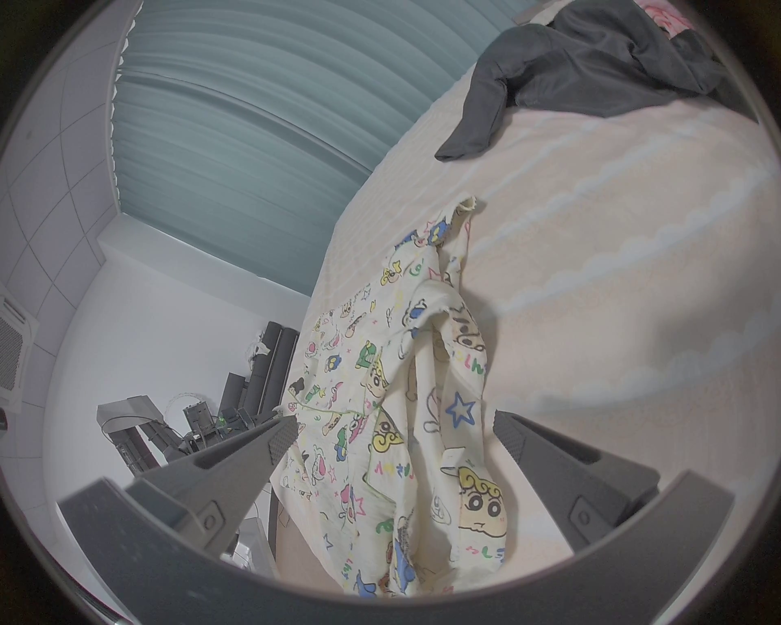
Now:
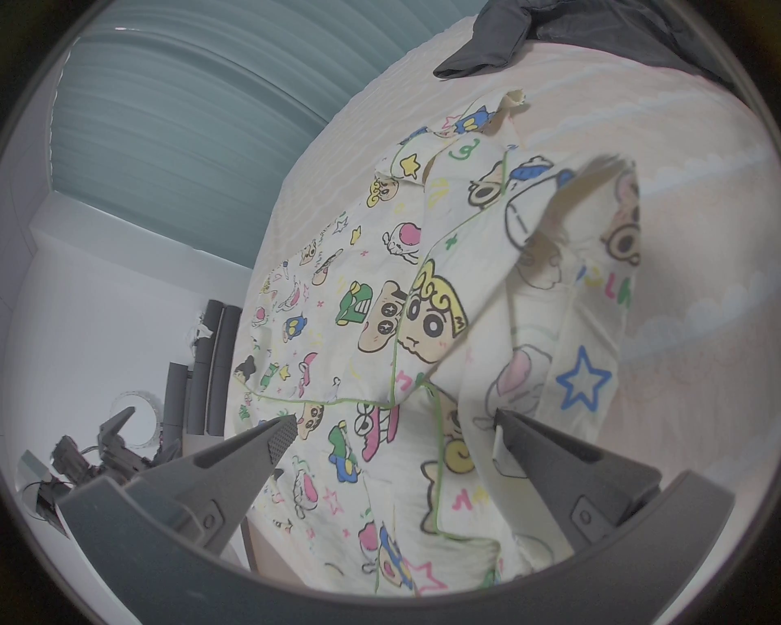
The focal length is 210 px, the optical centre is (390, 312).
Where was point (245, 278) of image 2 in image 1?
[303, 308]
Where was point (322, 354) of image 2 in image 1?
[346, 384]
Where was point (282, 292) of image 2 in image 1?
[328, 334]
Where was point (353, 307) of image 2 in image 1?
[365, 357]
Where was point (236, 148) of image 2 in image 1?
[295, 194]
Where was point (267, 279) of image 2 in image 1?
[319, 319]
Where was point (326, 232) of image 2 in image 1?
[357, 296]
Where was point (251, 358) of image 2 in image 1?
[302, 379]
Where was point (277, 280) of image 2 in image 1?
[325, 323]
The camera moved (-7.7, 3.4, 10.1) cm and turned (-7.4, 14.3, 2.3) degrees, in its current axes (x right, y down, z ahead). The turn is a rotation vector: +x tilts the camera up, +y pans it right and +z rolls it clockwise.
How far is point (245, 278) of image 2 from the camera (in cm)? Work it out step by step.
In image 1: (303, 308)
Lens distortion: too large to triangulate
Depth by eye ≈ 193.8 cm
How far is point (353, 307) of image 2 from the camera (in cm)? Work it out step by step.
In image 1: (365, 357)
Lens distortion: small
With the camera's turn undone = (365, 357) rotated by (7.4, -14.3, -2.3) degrees = (311, 333)
Disparity in x = 311 - 353 = -42 px
Pixels from centre = 311 - 390 = -79 px
Depth = (focal length · move right - pixels from centre · move ahead) / disparity = (210 · (-7.7) - (-79) · 10.1) / (-42) = (-1617 - (-797.9)) / (-42) = -819.1 / (-42) = 19.5 cm
